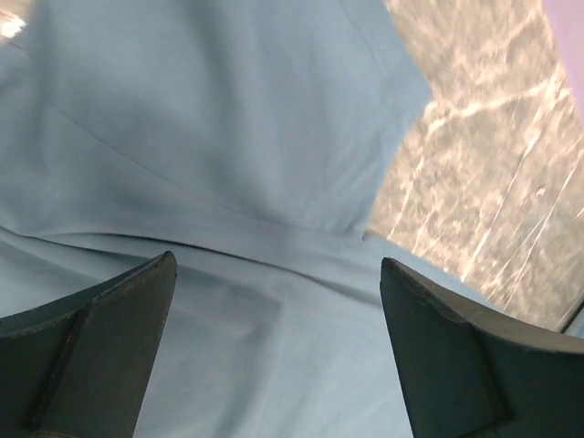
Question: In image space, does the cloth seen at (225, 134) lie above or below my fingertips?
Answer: above

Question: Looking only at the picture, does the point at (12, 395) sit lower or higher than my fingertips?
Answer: lower

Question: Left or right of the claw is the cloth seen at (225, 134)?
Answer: left

